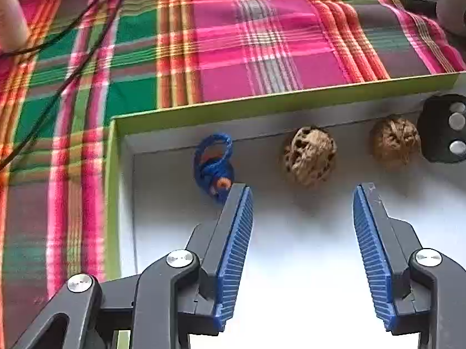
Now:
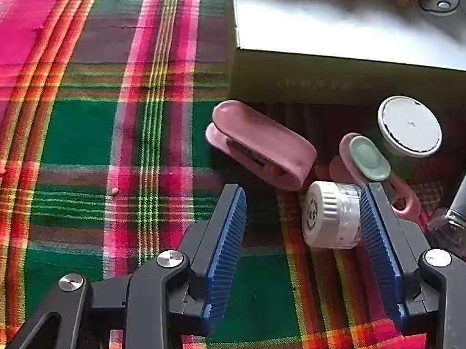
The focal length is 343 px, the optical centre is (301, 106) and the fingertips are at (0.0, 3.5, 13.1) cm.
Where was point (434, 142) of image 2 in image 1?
out of view
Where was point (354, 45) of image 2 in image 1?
[318, 289]
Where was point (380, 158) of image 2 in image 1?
out of view
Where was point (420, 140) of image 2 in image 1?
out of view
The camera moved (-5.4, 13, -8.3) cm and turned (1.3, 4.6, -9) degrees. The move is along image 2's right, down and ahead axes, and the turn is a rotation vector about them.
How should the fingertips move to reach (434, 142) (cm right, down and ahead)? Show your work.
Match in image 1: out of view, so can't triangulate
Depth ≈ 15.0 cm
Right of the camera ≈ 6.2 cm
Down from the camera ≈ 1.7 cm
Offset = (right, down, depth) - fingertips = (6.2, 1.7, 15.0) - (0.0, 3.5, 13.1) = (6.2, -1.8, 1.9) cm
Between the fingers? no
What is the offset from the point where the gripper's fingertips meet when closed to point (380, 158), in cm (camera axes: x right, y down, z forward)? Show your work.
Match in image 1: out of view, so can't triangulate
Depth ≈ 14.7 cm
Right of the camera = (x - centre x) * depth / focal length = (380 - 301) * 14.7 / 343 = 3.4 cm
Down from the camera = (y - centre y) * depth / focal length = (158 - 106) * 14.7 / 343 = 2.2 cm
Offset = (right, down, depth) - fingertips = (3.4, 2.2, 14.7) - (0.0, 3.5, 13.1) = (3.4, -1.3, 1.6) cm
Between the fingers? no
